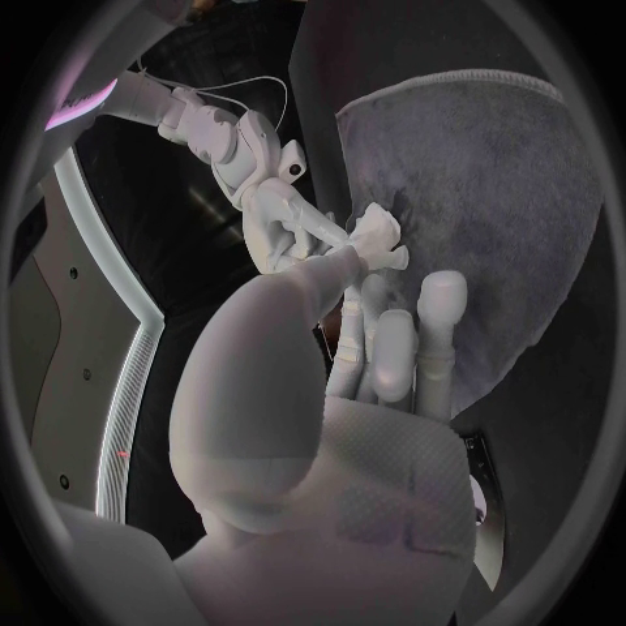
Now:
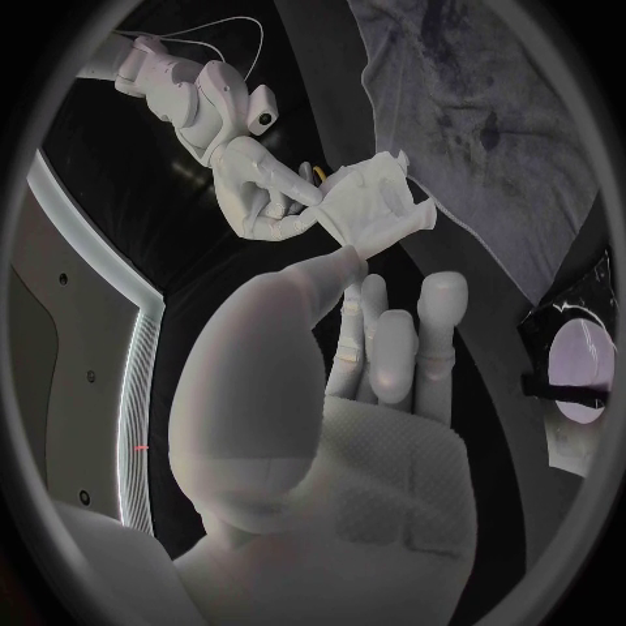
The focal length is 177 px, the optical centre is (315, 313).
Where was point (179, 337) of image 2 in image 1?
[176, 359]
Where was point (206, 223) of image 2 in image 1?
[215, 263]
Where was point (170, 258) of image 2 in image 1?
[177, 283]
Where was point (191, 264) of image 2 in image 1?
[195, 293]
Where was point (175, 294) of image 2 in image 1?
[177, 317]
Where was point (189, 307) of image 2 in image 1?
[189, 334]
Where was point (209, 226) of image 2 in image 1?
[217, 266]
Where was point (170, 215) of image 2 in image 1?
[183, 246]
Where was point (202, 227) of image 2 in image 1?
[211, 265]
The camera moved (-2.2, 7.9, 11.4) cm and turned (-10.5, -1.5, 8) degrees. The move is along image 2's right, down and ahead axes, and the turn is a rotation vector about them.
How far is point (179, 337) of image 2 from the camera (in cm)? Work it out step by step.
Match in image 1: (176, 359)
Lens distortion: too large to triangulate
Estimated depth ≈ 95.8 cm
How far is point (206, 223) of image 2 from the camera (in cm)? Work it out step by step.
Match in image 1: (215, 263)
Lens distortion: too large to triangulate
Estimated depth ≈ 95.4 cm
